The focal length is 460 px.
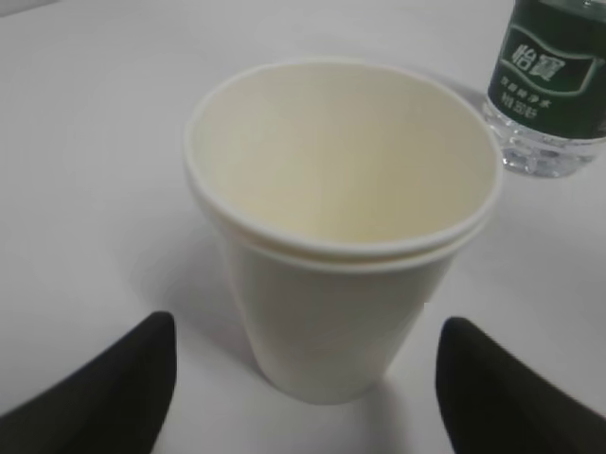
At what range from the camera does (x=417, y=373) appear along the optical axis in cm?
15.4

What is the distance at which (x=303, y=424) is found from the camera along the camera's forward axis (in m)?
0.142

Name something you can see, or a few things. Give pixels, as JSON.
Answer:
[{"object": "paper cup", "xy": [341, 228]}]

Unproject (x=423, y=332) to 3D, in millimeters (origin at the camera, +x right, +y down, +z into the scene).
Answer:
(43, 43, 166)

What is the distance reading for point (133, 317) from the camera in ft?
0.551

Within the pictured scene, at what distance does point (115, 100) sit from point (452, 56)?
0.217 m

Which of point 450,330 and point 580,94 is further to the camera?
point 580,94

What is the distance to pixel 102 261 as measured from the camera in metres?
0.186

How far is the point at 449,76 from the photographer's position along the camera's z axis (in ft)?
0.968

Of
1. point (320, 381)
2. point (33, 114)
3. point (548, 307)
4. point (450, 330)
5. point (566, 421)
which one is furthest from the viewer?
point (33, 114)

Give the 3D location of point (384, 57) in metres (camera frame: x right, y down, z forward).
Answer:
(0.055, -0.103, 0.312)

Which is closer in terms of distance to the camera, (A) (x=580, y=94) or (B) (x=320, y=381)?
(B) (x=320, y=381)

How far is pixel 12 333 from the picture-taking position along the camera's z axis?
0.534 feet

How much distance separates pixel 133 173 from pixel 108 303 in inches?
2.95

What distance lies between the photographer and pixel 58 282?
179 millimetres

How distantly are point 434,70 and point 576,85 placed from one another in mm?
116

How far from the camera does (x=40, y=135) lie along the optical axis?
9.67 inches

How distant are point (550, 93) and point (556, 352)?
0.109 metres
